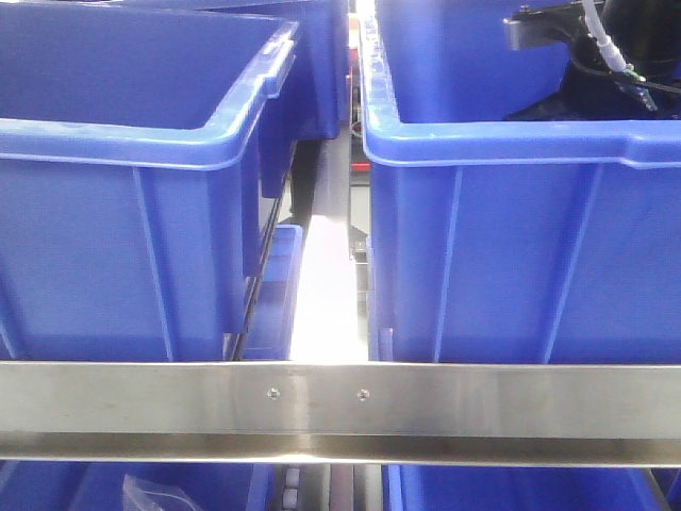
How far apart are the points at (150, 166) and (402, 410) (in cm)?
21.5
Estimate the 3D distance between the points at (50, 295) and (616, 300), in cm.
33.6
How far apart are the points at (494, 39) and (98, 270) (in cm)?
55.8
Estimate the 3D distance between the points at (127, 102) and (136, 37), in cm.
7.1
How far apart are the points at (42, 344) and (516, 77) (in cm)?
61.2
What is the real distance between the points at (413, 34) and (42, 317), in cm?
53.3
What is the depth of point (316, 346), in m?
0.341
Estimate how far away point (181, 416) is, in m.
0.351
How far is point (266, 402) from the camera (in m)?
0.341
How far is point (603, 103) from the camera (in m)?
0.359
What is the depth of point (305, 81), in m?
0.598
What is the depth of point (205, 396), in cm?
33.8
